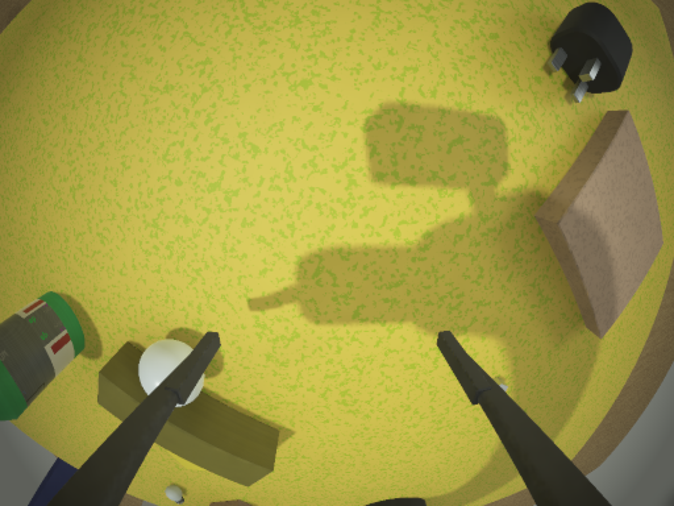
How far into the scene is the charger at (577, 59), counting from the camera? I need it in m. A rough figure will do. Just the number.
0.08
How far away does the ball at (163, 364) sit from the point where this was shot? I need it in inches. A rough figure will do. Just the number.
4
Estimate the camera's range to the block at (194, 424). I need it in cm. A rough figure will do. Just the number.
13
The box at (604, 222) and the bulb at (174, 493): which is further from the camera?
bulb
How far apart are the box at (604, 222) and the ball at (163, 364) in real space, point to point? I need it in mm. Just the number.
254
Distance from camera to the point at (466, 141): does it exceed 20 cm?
no
